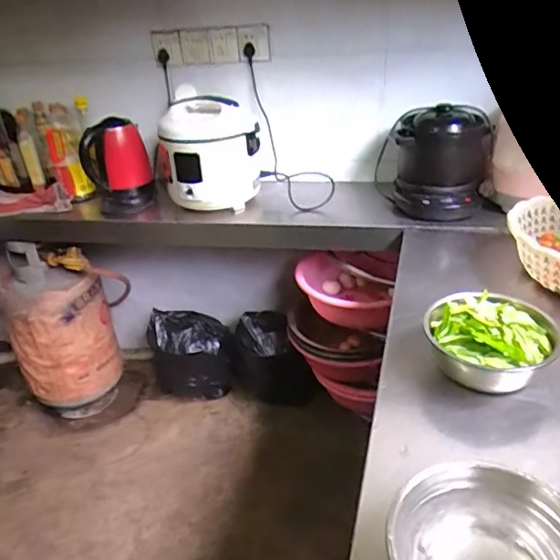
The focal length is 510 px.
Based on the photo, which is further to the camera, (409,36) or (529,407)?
(409,36)

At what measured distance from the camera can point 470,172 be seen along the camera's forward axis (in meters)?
1.331

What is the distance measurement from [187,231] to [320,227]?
385mm

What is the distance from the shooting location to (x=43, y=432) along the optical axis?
68.91 inches

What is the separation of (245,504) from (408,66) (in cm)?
128.9

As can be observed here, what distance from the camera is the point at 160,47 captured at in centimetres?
146.7

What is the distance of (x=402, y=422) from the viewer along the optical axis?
0.725m

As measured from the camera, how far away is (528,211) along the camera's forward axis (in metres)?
1.082

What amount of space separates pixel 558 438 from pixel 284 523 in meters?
0.877

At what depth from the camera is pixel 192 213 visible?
4.647 feet

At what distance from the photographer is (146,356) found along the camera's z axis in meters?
2.055

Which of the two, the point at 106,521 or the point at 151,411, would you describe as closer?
the point at 106,521

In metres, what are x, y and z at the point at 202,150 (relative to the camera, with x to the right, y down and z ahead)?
(-0.196, -0.324, 1.285)

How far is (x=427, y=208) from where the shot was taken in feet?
4.210

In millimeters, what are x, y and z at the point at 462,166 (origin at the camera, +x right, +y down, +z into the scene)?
(473, -294, 1325)

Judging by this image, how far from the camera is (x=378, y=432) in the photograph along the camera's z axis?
71.2 centimetres

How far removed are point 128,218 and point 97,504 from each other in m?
0.817

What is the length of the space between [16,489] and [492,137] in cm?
164.0

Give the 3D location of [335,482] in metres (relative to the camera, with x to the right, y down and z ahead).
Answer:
(0.149, 0.548, 1.382)

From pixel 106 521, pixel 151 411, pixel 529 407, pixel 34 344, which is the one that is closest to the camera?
pixel 529 407

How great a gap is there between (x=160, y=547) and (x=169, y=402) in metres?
0.533

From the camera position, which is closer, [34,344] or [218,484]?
[218,484]

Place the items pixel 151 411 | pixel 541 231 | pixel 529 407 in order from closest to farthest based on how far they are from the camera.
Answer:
pixel 529 407 < pixel 541 231 < pixel 151 411
